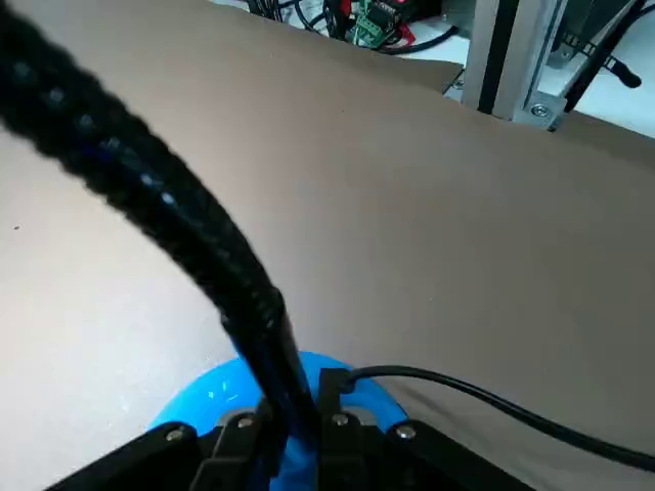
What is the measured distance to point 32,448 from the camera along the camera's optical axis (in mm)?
197

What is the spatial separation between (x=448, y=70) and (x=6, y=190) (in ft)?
1.17

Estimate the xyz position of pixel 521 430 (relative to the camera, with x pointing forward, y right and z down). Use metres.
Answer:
(0.170, 0.083, 0.079)

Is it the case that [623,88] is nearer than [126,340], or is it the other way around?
[126,340]

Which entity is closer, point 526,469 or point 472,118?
point 526,469

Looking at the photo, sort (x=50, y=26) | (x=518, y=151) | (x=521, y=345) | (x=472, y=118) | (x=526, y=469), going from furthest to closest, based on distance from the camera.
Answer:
(x=50, y=26)
(x=472, y=118)
(x=518, y=151)
(x=521, y=345)
(x=526, y=469)

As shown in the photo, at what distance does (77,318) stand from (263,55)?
0.27 m

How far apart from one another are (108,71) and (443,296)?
38.2 cm

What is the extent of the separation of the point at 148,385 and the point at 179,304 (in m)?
0.05

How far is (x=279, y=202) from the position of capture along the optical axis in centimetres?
26.0

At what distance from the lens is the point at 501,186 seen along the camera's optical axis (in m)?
0.24

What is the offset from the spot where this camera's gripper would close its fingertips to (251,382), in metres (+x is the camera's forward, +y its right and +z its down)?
(0.026, -0.027, 0.007)

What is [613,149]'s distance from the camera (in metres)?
0.24

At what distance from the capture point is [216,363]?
20.8 cm

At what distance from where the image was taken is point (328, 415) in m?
0.11

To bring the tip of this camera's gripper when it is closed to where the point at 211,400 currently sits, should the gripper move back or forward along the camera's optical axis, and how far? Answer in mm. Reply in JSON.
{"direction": "forward", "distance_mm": 22}

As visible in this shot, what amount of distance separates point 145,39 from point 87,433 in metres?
0.38

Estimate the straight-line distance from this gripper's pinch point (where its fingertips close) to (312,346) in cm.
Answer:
4.9

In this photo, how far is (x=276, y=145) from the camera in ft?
0.95

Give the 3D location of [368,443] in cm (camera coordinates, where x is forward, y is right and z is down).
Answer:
(10.2, 1.0, 5.1)

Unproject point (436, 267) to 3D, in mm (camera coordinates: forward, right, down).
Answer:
(218, 59, 11)

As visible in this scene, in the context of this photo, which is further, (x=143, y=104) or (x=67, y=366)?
(x=143, y=104)

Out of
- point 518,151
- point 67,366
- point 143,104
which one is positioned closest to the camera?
point 67,366

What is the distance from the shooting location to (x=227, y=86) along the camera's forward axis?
0.34 m

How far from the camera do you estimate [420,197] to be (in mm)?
245

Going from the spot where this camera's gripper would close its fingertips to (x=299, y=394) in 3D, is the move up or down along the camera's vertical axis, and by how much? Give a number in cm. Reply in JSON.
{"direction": "up", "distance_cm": 1.9}
